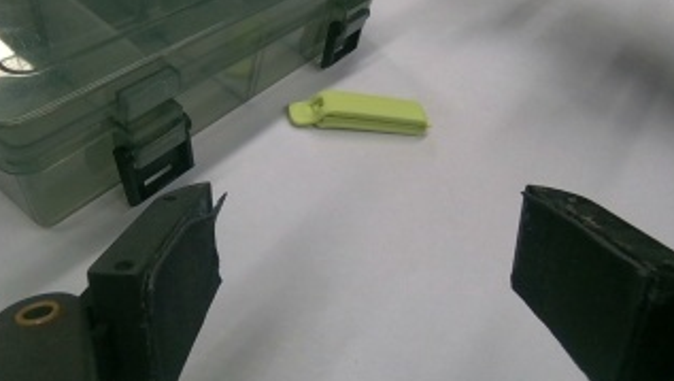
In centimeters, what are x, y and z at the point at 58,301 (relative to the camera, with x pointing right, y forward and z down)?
(-4.2, 6.6, 1.7)

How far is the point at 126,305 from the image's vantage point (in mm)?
65

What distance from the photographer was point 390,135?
0.214m

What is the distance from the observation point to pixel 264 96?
204 millimetres

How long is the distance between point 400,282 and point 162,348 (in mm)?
111

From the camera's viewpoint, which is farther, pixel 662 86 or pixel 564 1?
pixel 564 1

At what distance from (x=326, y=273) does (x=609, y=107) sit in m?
0.225

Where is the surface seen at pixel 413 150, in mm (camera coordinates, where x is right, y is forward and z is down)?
(35, 213, -18)

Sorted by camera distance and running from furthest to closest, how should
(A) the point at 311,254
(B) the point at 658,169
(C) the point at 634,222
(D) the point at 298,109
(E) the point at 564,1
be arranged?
(E) the point at 564,1, (B) the point at 658,169, (C) the point at 634,222, (D) the point at 298,109, (A) the point at 311,254

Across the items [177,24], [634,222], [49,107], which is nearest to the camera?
[49,107]

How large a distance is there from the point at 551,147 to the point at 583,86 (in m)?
0.077

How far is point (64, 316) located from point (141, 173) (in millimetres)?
88

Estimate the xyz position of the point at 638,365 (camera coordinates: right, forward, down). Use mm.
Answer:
(44, 68, 26)

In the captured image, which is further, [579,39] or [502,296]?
[579,39]

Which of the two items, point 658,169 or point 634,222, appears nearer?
point 634,222

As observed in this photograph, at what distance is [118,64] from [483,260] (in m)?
0.148

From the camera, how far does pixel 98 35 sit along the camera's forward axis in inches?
5.77

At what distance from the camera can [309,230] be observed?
0.170 meters

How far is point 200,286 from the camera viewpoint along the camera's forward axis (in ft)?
0.292

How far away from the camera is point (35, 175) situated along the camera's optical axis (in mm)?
123

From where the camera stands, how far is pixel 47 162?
0.120 m

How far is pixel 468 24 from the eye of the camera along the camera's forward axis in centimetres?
30.0

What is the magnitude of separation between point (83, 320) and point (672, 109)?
0.360 meters
